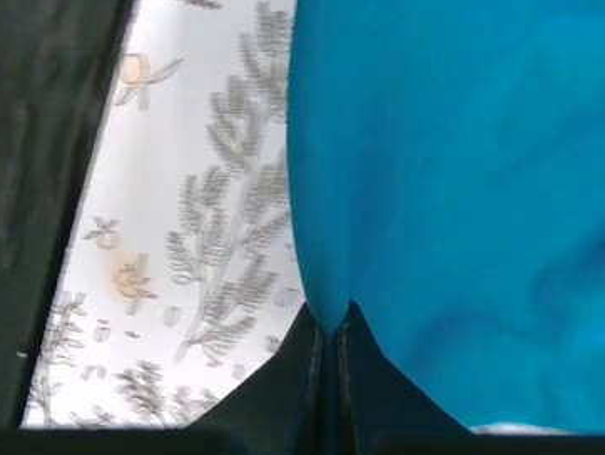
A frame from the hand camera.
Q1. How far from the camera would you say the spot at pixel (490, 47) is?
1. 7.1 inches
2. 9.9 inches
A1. 1

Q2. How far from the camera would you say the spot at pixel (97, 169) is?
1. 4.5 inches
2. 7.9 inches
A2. 2

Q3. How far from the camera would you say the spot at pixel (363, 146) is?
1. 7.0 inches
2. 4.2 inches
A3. 1

